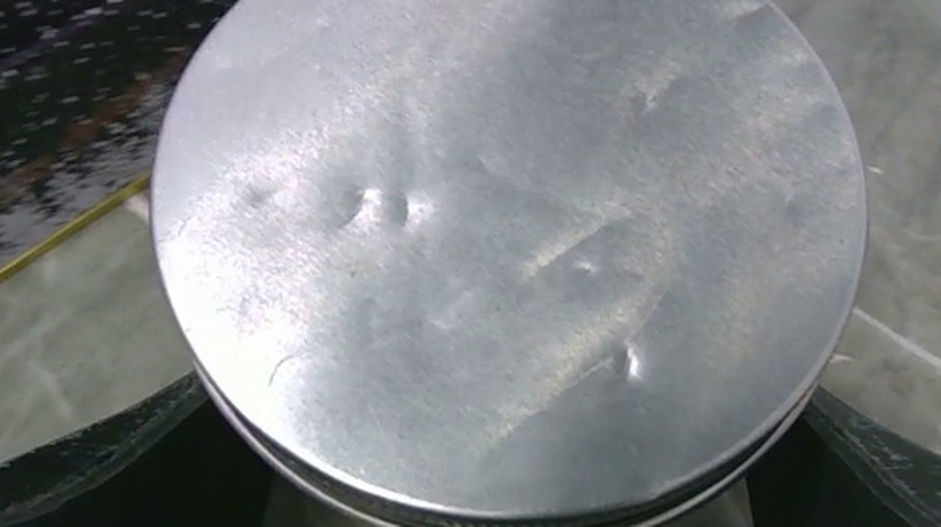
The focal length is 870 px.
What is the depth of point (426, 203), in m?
0.10
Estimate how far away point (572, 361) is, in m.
0.09
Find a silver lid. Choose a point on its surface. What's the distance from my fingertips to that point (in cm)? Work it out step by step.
Where the fingertips would meet: pixel (515, 367), depth ≈ 14.9 cm
Silver lid: pixel (508, 199), depth ≈ 9.6 cm
Forward = object depth - fingertip depth = 9.6 - 14.9 = -5.3 cm
Right of the fingertips ≈ 0.1 cm
Down from the fingertips ≈ -2.5 cm
Distance = √(forward² + right² + down²) = √((-5.3)² + 0.1² + (-2.5)²) = 5.9 cm
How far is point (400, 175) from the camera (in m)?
0.10
